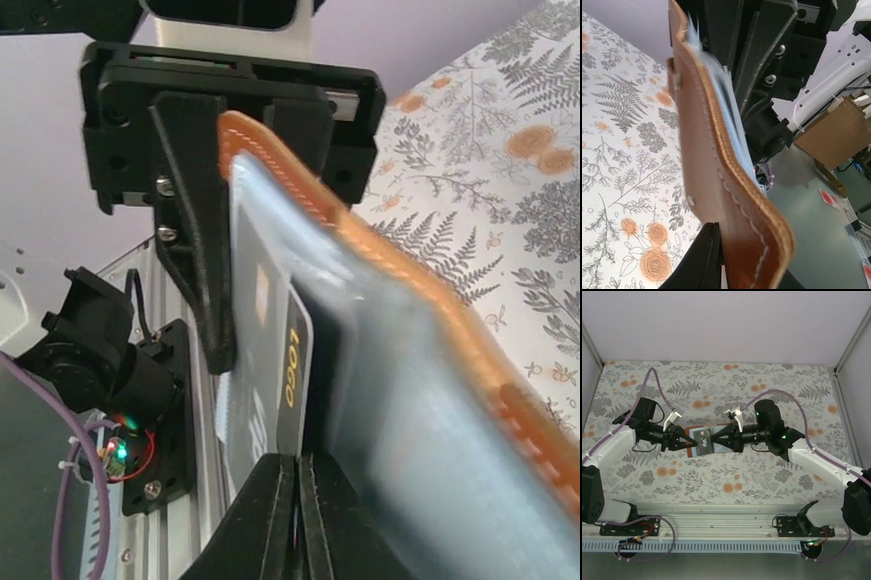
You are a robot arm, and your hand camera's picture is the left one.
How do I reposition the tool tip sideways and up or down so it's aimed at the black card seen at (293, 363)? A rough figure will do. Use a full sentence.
To line the gripper up with the black card seen at (293, 363), it should move 0 inches left and 1 inch up.
